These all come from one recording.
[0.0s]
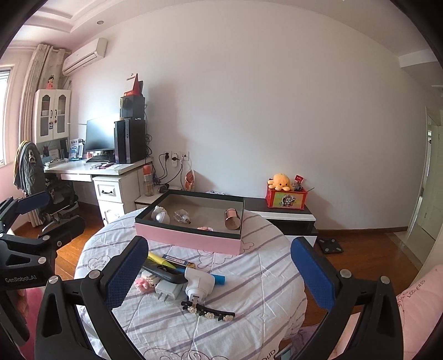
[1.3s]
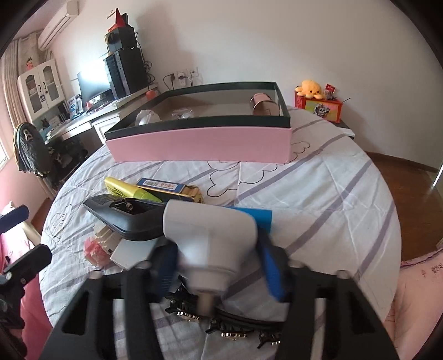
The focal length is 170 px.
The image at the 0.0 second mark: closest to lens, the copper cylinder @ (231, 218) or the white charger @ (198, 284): the white charger
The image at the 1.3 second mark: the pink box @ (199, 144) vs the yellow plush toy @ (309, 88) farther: the yellow plush toy
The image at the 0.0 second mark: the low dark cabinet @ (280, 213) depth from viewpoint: 1.28 metres
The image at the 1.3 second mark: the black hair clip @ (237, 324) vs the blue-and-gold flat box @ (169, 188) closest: the black hair clip
